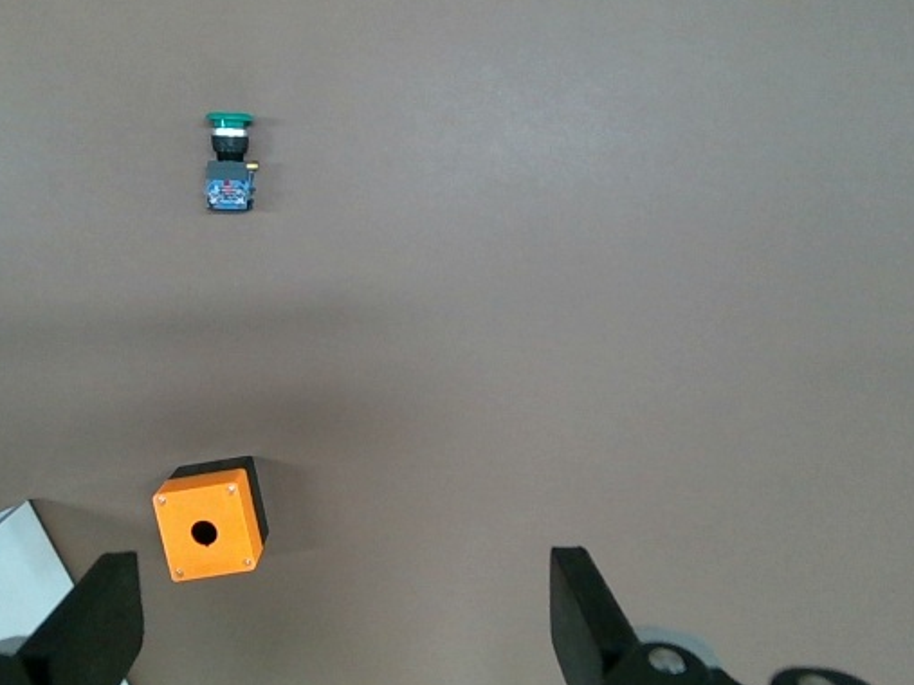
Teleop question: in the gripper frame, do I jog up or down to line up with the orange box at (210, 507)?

down

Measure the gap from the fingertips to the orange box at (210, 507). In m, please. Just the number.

0.443

